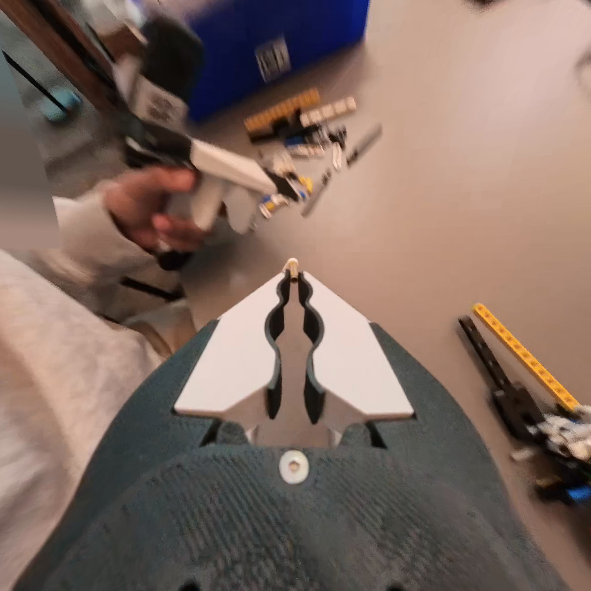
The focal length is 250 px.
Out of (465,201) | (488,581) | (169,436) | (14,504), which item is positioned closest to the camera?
(488,581)

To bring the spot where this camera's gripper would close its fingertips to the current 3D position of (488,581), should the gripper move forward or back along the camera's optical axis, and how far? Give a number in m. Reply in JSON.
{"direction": "back", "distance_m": 0.115}

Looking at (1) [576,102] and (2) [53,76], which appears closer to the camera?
(1) [576,102]

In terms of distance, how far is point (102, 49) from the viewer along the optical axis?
51.60 inches

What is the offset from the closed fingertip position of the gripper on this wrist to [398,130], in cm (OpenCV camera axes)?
(12.5, -18.6, 14.8)

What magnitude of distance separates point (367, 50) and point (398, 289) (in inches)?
13.20

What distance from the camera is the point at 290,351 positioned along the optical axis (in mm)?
263

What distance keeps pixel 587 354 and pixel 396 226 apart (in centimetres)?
19.9

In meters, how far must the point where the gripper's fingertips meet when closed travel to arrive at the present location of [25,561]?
0.26

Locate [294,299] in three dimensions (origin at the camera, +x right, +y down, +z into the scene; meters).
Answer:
(-0.002, 0.005, 0.276)

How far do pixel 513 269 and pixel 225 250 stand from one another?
307 mm

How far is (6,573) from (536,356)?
1.369 feet

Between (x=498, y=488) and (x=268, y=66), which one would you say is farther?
(x=268, y=66)

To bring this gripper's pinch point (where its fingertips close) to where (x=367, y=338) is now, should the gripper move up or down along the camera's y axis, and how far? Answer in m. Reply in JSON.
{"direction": "down", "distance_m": 0.030}

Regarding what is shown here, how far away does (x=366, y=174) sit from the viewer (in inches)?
11.62

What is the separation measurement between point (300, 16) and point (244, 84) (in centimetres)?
9.7

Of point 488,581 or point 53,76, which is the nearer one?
point 488,581

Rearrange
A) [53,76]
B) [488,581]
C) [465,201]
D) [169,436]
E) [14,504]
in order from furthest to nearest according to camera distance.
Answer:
[53,76], [465,201], [14,504], [169,436], [488,581]

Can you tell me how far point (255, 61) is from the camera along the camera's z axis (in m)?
0.32

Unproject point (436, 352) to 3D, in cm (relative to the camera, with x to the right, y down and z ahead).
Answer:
(13.5, 5.4, 23.7)

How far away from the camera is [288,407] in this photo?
0.820 feet

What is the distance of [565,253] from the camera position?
23.7 centimetres

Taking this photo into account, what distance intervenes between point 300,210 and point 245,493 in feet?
0.95

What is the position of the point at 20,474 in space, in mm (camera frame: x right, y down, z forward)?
(-198, 129, 178)

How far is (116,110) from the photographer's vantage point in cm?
144.8

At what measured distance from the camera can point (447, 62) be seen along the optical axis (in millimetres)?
309

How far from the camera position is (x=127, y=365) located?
10.26 inches
